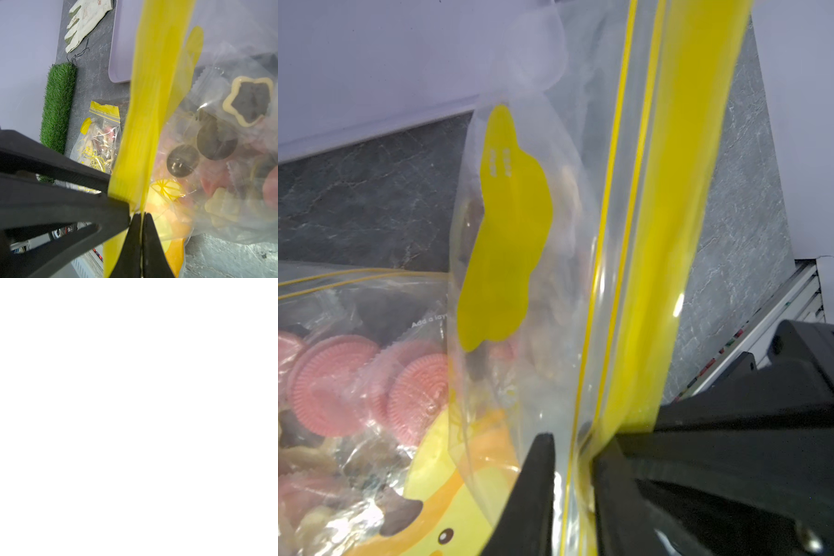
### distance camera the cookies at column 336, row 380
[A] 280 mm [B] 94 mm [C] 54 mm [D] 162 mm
D

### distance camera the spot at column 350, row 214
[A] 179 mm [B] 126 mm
A

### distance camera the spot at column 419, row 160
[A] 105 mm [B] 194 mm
B

